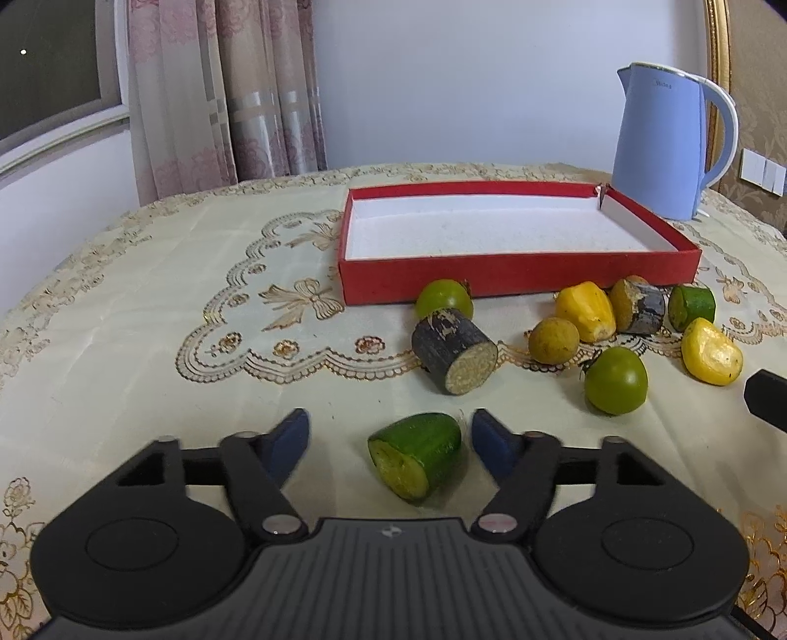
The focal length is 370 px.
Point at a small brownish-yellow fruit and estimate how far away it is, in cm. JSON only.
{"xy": [553, 343], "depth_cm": 18.4}
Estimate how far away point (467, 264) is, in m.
0.230
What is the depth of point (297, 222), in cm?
39.9
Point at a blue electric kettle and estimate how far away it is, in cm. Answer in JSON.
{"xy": [659, 156], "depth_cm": 37.5}
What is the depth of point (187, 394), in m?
0.193
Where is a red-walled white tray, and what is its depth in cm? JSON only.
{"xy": [506, 239], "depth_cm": 32.8}
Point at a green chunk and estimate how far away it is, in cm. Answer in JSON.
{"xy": [413, 454], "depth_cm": 13.2}
